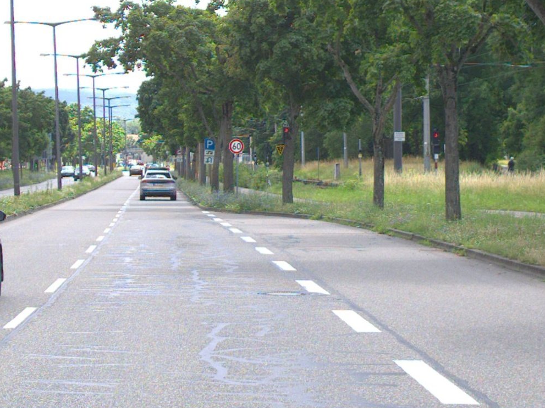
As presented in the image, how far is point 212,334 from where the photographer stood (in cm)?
1815

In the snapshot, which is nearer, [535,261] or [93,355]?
[93,355]

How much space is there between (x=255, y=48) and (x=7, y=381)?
175 ft

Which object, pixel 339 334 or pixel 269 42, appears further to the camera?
pixel 269 42

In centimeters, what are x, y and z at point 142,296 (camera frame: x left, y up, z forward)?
(162, -115, 2342)

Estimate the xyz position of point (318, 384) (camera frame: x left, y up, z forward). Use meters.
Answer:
(-0.34, -1.33, 13.93)

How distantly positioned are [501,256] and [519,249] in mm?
719

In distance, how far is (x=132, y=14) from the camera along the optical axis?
7950cm

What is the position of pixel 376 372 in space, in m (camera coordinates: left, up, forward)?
(-0.82, -1.31, 14.83)

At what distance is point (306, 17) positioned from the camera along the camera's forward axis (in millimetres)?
67297

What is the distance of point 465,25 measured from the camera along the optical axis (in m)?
41.8

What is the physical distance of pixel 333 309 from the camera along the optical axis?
71.1ft

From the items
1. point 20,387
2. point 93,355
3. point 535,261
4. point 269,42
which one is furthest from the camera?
point 269,42

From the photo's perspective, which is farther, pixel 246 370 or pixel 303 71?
pixel 303 71

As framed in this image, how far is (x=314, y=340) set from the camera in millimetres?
17545

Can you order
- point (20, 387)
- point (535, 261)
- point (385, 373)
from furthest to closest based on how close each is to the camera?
point (535, 261), point (385, 373), point (20, 387)

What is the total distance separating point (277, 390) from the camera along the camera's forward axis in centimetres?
1348

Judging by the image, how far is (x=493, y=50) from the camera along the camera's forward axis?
150ft

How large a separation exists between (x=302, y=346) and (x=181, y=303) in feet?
18.7

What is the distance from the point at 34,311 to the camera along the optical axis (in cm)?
2085

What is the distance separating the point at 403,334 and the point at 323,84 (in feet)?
167

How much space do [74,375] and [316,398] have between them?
228cm

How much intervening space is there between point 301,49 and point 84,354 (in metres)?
50.1
